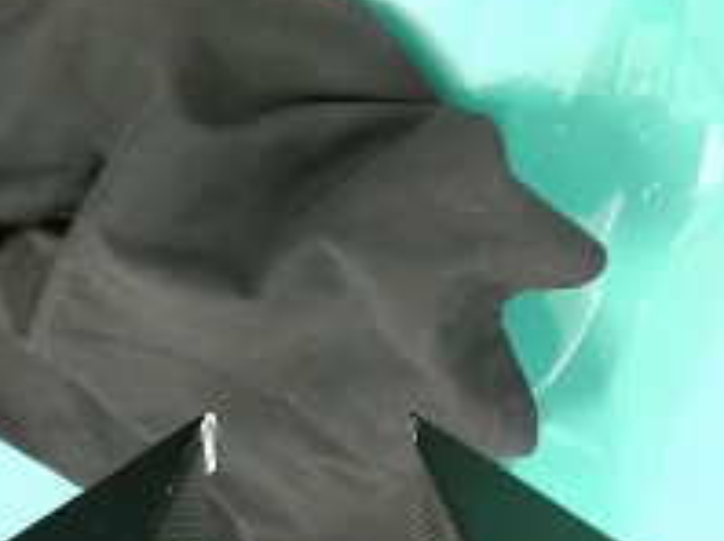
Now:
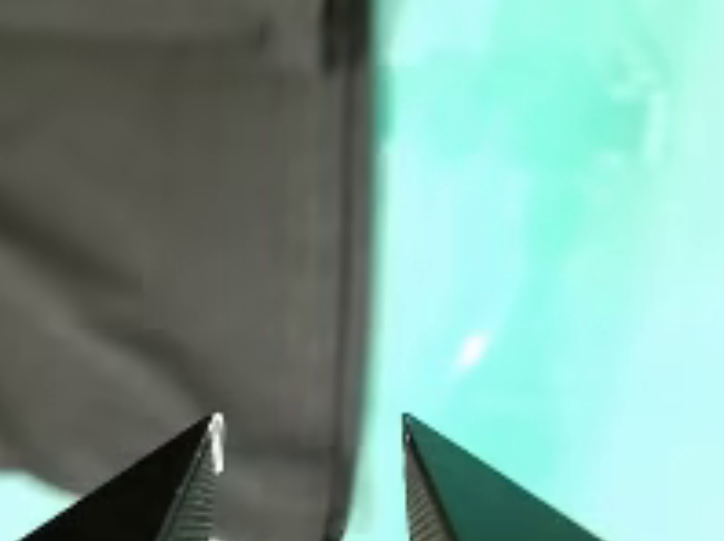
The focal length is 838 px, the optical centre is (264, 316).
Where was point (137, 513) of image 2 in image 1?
on the gripper
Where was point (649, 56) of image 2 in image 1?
out of view
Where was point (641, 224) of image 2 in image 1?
out of view
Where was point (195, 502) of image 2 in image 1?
on the gripper
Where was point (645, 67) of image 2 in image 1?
out of view
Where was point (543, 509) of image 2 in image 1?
on the gripper
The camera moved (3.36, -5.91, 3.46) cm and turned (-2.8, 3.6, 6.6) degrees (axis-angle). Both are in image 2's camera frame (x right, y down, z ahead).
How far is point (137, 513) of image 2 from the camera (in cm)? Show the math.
Same point in image 1: it moves with the camera, so can't triangulate
Estimated depth ≈ 12.1 cm
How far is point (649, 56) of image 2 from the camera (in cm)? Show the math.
Same point in image 1: out of view, so can't triangulate
Estimated depth ≈ 24.1 cm
